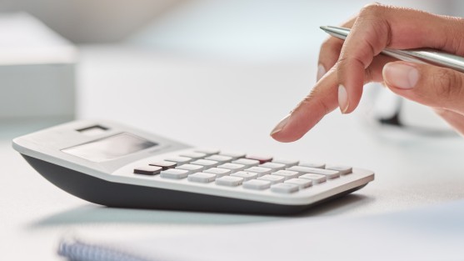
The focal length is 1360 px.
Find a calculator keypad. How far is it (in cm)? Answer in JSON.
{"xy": [243, 170], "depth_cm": 64.5}
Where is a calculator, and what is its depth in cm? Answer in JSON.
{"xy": [180, 173], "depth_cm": 62.9}
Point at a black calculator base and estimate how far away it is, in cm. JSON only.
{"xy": [157, 194], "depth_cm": 62.7}
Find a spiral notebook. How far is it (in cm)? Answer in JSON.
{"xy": [373, 246], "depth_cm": 52.8}
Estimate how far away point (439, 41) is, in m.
0.695
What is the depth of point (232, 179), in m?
0.622
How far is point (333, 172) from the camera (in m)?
0.654
